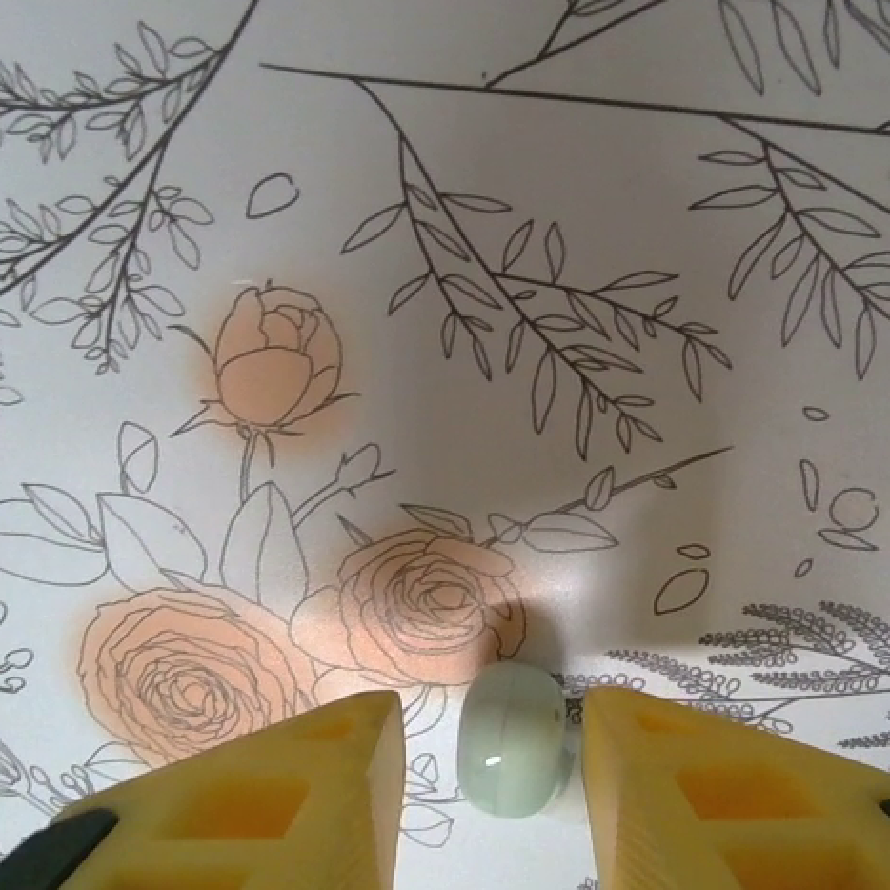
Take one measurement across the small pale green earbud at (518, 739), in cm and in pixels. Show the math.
Real size ≈ 2.0 cm
Endpoints: (518, 662), (518, 818)
Size in pixels = 818 − 662 = 156 px
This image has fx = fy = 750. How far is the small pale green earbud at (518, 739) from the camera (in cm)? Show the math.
Distance from the camera = focal length × real size ÷ size in pixels = 750 × 2.0 ÷ 156 = 9.6 cm
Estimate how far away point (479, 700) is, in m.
0.10
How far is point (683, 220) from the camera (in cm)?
8.1
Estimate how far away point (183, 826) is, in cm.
6.4
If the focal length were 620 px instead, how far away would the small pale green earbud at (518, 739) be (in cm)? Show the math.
Distance from the camera = focal length × real size ÷ size in pixels = 620 × 2.0 ÷ 156 = 7.9 cm
